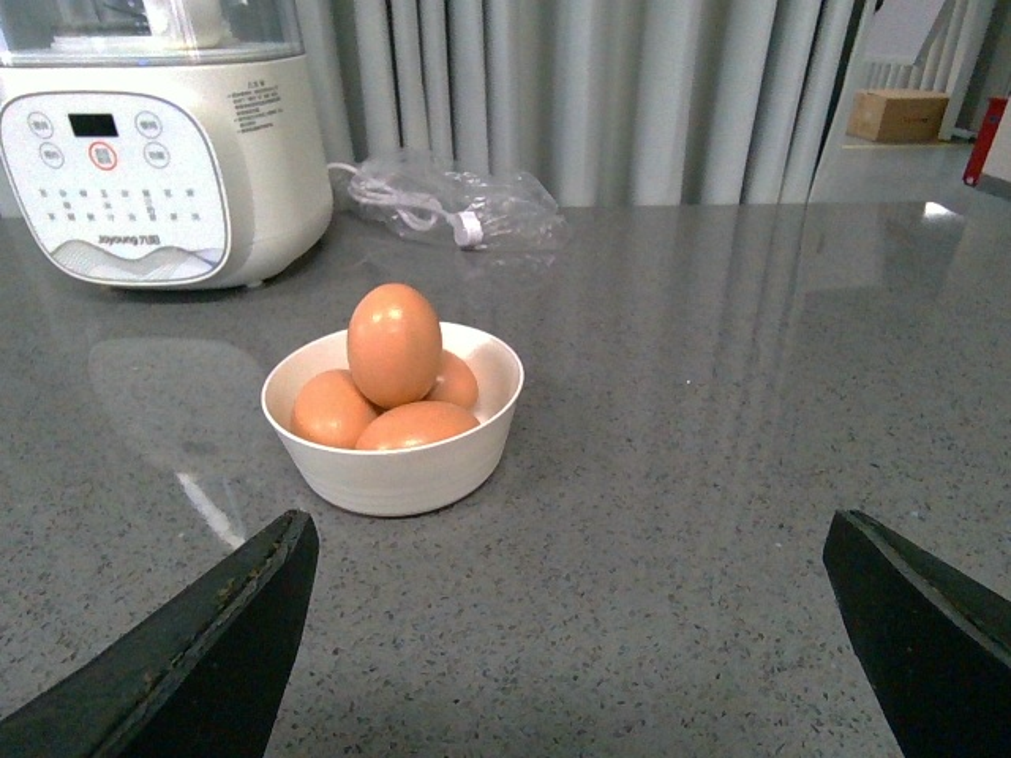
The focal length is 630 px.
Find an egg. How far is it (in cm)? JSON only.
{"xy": [397, 345], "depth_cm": 27.1}
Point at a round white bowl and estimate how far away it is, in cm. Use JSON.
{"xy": [397, 465], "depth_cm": 24.7}
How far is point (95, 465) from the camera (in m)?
0.315
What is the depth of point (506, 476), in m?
0.304
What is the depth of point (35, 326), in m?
0.457
